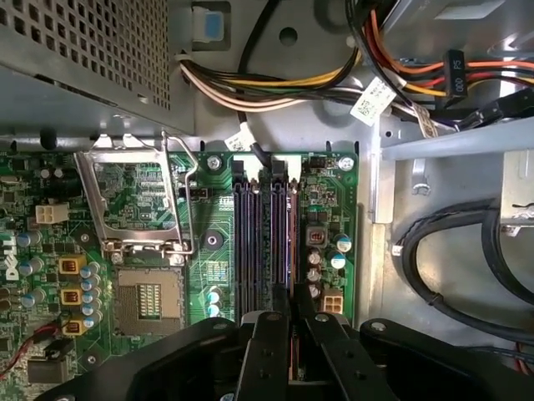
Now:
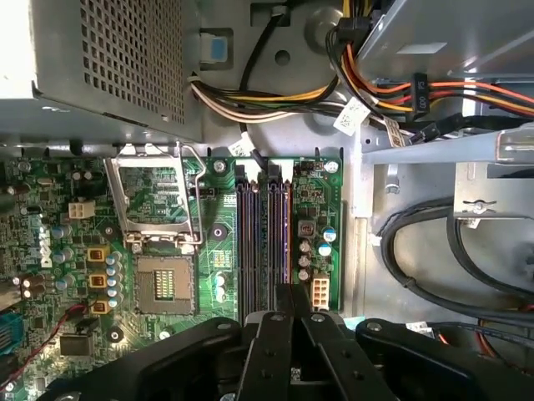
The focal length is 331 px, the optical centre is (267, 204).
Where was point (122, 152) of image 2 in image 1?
[96, 144]
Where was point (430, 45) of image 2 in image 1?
[479, 7]
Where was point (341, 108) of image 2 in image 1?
[358, 94]
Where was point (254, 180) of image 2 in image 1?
[255, 179]
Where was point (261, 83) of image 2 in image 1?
[263, 66]
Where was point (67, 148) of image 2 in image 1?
[37, 141]
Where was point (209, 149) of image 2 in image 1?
[203, 142]
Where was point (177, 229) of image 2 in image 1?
[164, 236]
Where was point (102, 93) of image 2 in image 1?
[31, 44]
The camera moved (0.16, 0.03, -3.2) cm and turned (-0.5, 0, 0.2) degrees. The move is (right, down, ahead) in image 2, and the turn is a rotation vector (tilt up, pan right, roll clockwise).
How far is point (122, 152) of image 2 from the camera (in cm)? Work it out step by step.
In image 1: (96, 144)
Lens distortion: small
With the camera's turn undone = (96, 144) rotated by (0.5, 0, -0.2) degrees = (96, 142)
Parallax in x = 96 - 122 = -26 px
Pixels from centre = 96 - 267 = -171 px
Depth = (focal length * move right - pixels from centre * move ahead) / parallax = (331 * 0.16 - (-171) * (-3.2)) / (-26) = (52.96 - 547.2) / (-26) = -494.24 / (-26) = 19.0 cm
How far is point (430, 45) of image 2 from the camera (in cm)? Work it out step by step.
In image 1: (479, 7)
Lens distortion: small
With the camera's turn undone = (479, 7) rotated by (0.5, 0, -0.2) degrees = (479, 2)
Parallax in x = 479 - 430 = 49 px
Pixels from centre = 479 - 267 = 212 px
Depth = (focal length * move right - pixels from centre * move ahead) / parallax = (331 * 0.16 - 212 * (-3.2)) / 49 = (52.96 - (-678.4)) / 49 = 731.36 / 49 = 14.9 cm
